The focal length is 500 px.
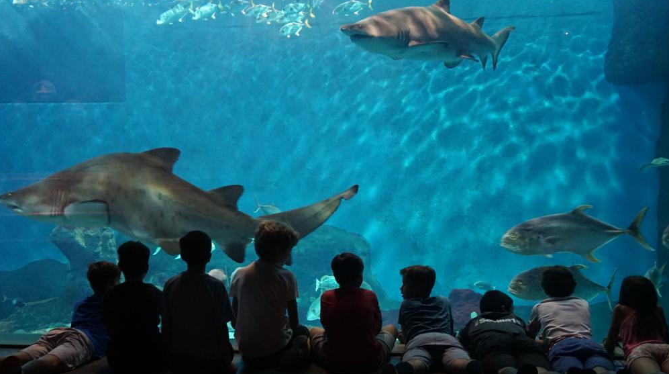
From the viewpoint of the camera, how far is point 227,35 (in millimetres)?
23812

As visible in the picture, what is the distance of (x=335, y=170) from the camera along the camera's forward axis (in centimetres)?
2178

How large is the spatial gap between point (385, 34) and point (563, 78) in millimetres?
16563

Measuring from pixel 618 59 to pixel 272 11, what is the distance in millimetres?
9273

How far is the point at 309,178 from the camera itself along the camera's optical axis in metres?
22.4

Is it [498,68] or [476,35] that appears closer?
[476,35]

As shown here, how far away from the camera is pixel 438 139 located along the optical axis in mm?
19146

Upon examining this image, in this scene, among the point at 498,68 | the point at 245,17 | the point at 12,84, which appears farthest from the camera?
the point at 245,17

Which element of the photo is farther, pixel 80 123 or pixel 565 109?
pixel 80 123

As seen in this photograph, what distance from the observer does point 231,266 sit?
528 inches

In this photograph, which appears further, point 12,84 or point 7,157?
point 7,157

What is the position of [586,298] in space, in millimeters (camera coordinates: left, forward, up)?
(-2731, 5477, -1211)

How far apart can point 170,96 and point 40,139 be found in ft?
21.4

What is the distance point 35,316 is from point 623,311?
13595 mm

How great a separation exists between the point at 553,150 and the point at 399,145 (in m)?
5.63

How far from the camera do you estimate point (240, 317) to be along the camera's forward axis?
9.96 ft

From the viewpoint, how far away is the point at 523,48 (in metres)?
19.6

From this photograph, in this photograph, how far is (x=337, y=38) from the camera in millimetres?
20957

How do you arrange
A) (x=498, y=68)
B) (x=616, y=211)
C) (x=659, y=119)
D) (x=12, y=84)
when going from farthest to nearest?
(x=498, y=68) > (x=616, y=211) > (x=659, y=119) > (x=12, y=84)

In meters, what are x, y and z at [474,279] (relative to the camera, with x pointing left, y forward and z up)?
(-5.12, 18.38, -3.40)

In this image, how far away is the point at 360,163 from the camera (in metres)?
21.2

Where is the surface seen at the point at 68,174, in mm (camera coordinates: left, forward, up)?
(2075, 3797, 100)

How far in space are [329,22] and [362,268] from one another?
1932 cm
